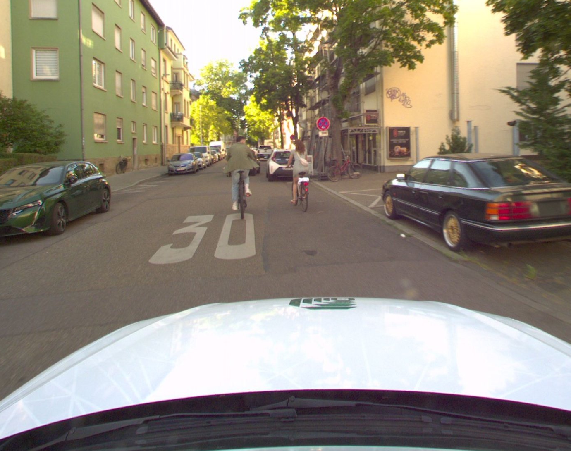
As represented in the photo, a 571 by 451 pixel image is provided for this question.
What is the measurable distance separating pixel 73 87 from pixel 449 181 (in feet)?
64.6

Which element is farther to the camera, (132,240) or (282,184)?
(282,184)

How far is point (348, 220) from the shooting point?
8.54m

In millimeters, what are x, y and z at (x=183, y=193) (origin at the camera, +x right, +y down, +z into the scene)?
(-3490, -1148, 14283)

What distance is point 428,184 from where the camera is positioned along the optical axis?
6.65 meters

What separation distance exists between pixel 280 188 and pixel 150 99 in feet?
77.0

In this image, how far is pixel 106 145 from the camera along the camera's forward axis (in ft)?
78.4

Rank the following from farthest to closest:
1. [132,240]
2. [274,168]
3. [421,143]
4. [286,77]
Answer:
1. [286,77]
2. [421,143]
3. [274,168]
4. [132,240]

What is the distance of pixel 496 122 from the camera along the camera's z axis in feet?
65.3

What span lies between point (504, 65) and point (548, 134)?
1386 cm

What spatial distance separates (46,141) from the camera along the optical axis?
16061 mm

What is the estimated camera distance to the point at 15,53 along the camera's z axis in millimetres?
19119

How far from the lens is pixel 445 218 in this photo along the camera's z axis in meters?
6.14

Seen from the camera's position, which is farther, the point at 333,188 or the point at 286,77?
the point at 286,77

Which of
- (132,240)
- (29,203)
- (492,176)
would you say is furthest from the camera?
(29,203)

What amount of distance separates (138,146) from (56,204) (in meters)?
22.8

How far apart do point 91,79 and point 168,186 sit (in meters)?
8.71

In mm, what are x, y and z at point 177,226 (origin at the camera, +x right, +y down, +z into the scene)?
(-2127, -28, 8362)

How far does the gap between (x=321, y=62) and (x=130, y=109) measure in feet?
53.3

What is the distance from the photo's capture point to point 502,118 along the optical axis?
19.9 m

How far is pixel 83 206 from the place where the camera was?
971cm

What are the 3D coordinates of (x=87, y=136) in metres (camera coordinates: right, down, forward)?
(-10.17, -4.63, 21.14)

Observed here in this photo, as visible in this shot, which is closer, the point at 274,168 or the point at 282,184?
the point at 282,184
